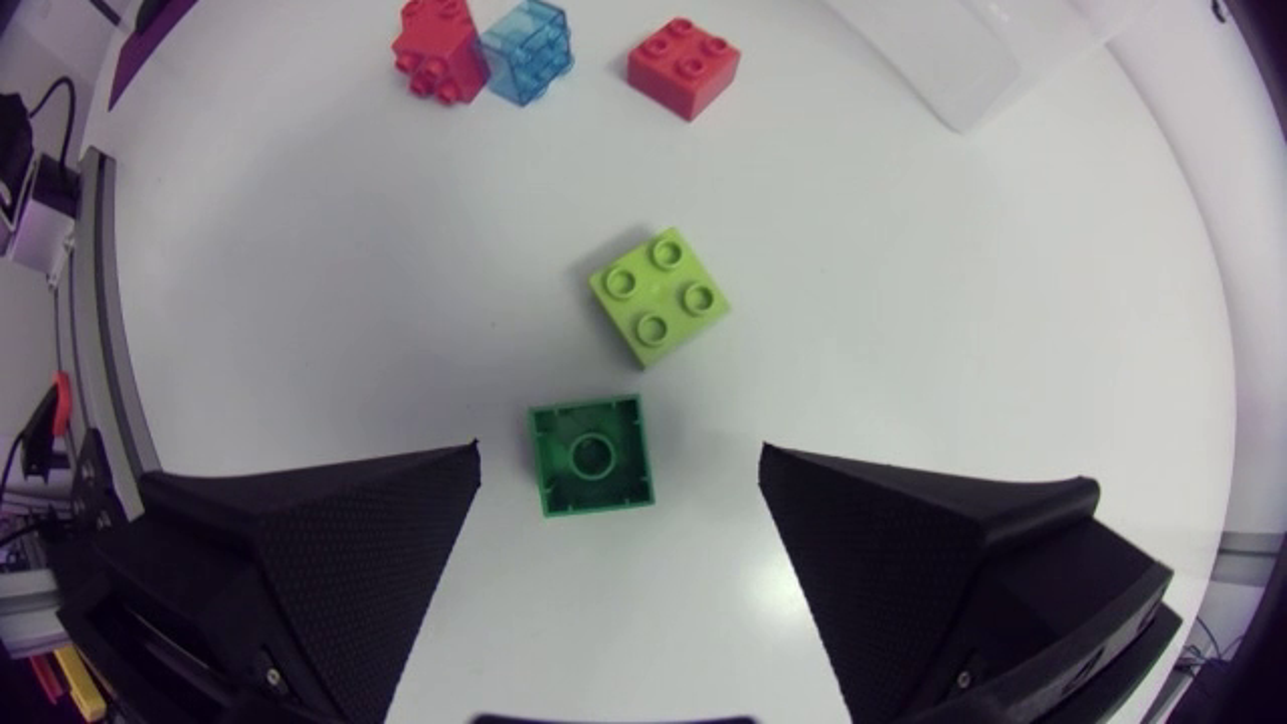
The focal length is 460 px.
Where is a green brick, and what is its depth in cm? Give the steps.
Pixel: (658, 294)
Edge pixels: (630, 252), (687, 337)
Span in the image = √((687 − 630)² + (337 − 252)²) = 102 px
Real span ≈ 3.0 cm
Distance = focal length × real span / span in the image = 460 × 3.0 / 102 = 13.5 cm
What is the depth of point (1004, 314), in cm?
15.1
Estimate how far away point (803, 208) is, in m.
0.16
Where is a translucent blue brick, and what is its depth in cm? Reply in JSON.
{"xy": [525, 41], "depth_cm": 13.5}
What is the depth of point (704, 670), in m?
0.13
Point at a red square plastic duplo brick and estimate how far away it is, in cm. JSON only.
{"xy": [680, 69], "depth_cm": 14.2}
